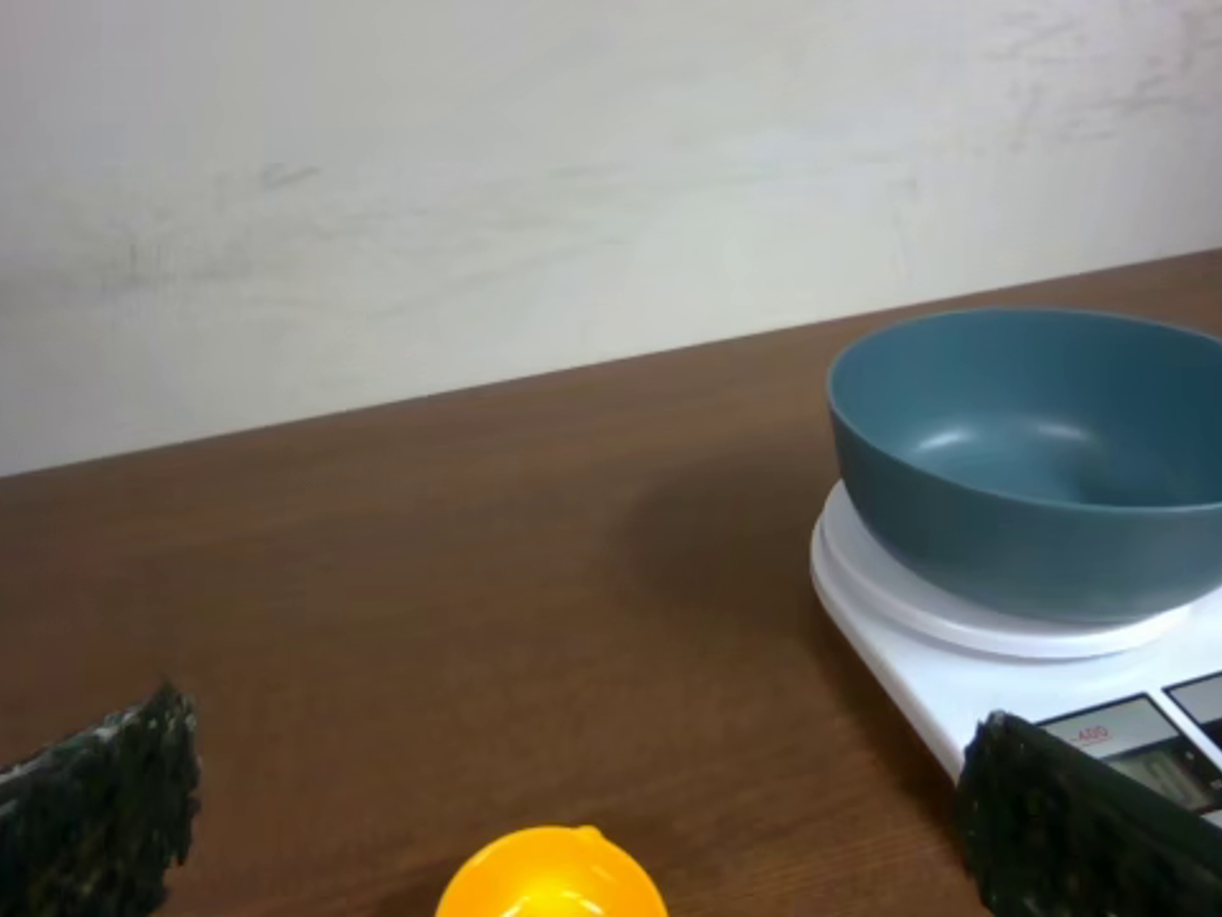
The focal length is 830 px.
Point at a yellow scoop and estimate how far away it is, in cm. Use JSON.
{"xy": [553, 869], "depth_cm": 24.6}
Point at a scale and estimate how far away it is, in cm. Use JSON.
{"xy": [1210, 696], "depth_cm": 28.0}
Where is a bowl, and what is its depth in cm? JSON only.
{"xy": [1085, 449], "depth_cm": 37.0}
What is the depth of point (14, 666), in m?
0.398
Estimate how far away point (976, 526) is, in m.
0.270
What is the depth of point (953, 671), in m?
0.300
